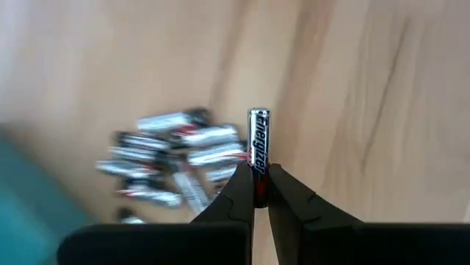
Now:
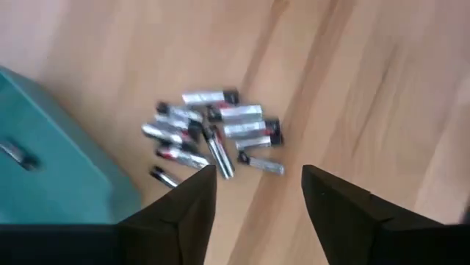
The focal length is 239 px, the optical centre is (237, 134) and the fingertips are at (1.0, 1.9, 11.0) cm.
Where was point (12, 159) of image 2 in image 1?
out of view
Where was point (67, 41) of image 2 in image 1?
[22, 75]
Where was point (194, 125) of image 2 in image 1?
[159, 155]
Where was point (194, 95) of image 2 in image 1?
[154, 122]
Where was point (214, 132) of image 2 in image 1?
[183, 162]
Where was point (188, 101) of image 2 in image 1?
[148, 128]
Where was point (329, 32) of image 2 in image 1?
[314, 19]
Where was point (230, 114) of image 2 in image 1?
[199, 138]
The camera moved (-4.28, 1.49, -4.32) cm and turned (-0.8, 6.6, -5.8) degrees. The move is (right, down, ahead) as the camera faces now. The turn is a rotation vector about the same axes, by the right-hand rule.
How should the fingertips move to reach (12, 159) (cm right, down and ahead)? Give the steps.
Same point in image 1: out of view, so can't triangulate
Estimated depth ≈ 22.9 cm
Right of the camera ≈ -21.9 cm
Down from the camera ≈ 2.4 cm
Offset = (right, down, depth) - fingertips = (-21.9, 2.4, 22.9) - (1.0, 1.9, 11.0) = (-22.9, 0.5, 11.9) cm
Between the fingers? no
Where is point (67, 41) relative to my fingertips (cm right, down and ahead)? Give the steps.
Same point in image 1: (22, 75)
Lens distortion: small
Corrected for the turn = (22, 75) rotated by (0.8, -6.6, 5.8) degrees = (-26, 38)
Parallax in x = -26 - 67 = -93 px
Pixels from centre = -26 - 237 = -263 px
Depth = (focal length × move right - pixels from centre × move ahead) / parallax = (239 × (-4.28) - (-263) × (-4.32)) / (-93) = (-1022.92 - 1136.16) / (-93) = -2159.08 / (-93) = 23.2 cm
Right of the camera ≈ -16.7 cm
Down from the camera ≈ -9.2 cm
Offset = (right, down, depth) - fingertips = (-16.7, -9.2, 23.2) - (1.0, 1.9, 11.0) = (-17.7, -11.1, 12.2) cm
Between the fingers? no
